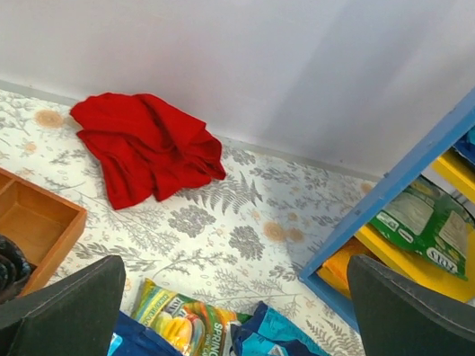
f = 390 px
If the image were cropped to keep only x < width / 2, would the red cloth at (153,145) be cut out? No.
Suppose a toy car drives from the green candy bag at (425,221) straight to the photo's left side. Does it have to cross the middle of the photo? Yes.
